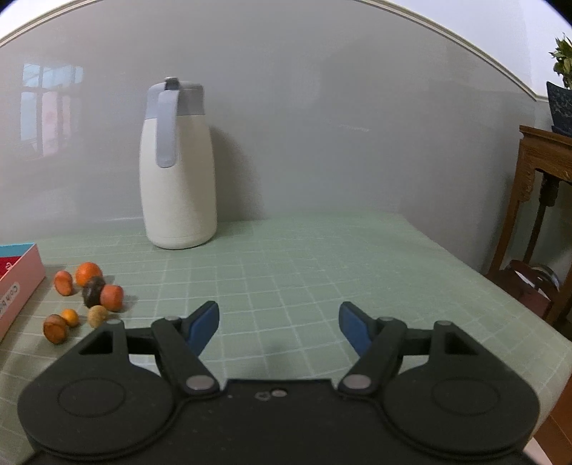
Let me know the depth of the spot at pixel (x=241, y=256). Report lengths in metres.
The spot at pixel (x=241, y=256) appears at a camera distance of 0.397 metres.
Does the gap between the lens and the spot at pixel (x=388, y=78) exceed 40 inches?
No.
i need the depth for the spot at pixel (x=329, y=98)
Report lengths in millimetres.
The estimated depth of the spot at pixel (x=329, y=98) from the camera is 479 millimetres.
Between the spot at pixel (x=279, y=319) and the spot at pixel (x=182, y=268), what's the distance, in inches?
The 3D distance between the spot at pixel (x=279, y=319) and the spot at pixel (x=182, y=268) comes to 6.6 inches.
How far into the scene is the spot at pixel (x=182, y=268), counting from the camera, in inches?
The spot at pixel (x=182, y=268) is at a depth of 14.2 inches.
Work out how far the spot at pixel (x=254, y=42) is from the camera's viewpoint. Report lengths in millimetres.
The camera is separated from the spot at pixel (x=254, y=42) by 405 millimetres.
